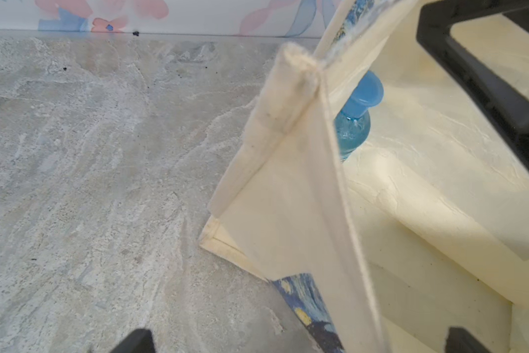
[request] How far does the hand need to go straight ahead to be even with the blue bottle? Say it as you would aloud.
[reply] seventeen centimetres
[request] I need to line up with the blue bottle. How far sideways? Say it as you would aloud.
[reply] right four centimetres
